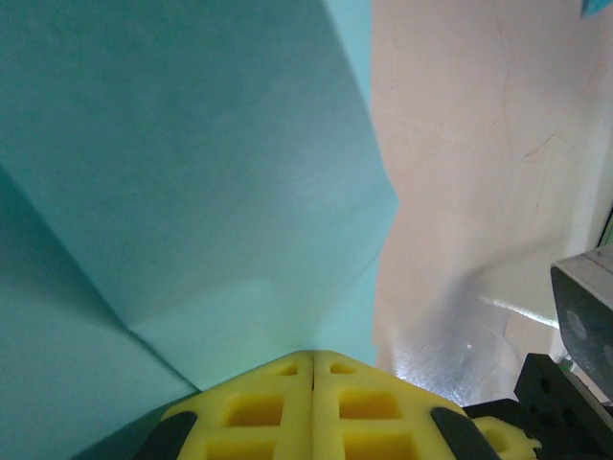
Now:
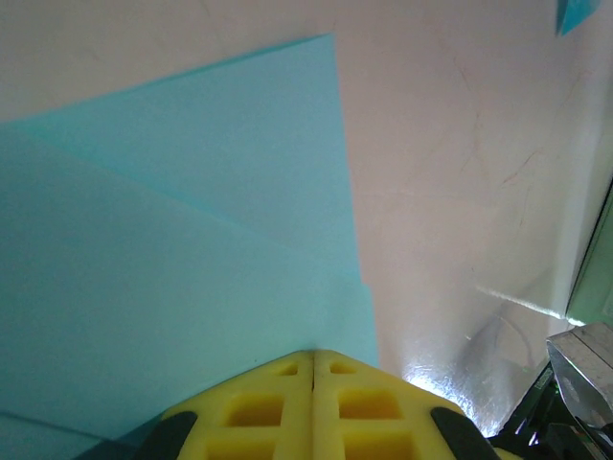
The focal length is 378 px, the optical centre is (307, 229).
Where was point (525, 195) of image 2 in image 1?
[542, 176]
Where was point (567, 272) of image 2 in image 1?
hidden
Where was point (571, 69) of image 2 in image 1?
[591, 57]
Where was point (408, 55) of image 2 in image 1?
out of view
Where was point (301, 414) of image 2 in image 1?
on the gripper
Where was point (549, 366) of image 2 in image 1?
hidden
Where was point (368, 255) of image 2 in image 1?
[404, 188]
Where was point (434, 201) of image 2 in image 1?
[464, 152]
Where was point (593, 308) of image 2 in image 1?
hidden
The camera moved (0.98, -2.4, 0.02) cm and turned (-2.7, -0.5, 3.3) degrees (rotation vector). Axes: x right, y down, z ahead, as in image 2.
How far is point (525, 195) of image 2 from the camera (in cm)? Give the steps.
In image 1: (542, 176)
Lens distortion: small
With the camera's turn undone = (542, 176) rotated by (2.7, 0.5, -3.3) degrees = (545, 144)
Shift in y = 144 − 195 = -51 px
Pixels from centre = 144 − 229 = -85 px
Depth = (focal length × move down − pixels from centre × move ahead) ÷ shift = (378 × (-2.4) − (-85) × 0.02) ÷ (-51) = (-907.2 − (-1.7)) ÷ (-51) = -905.5 ÷ (-51) = 17.8 cm
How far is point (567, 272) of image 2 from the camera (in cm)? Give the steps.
In image 1: hidden, so can't triangulate
Estimated depth ≈ 32.2 cm
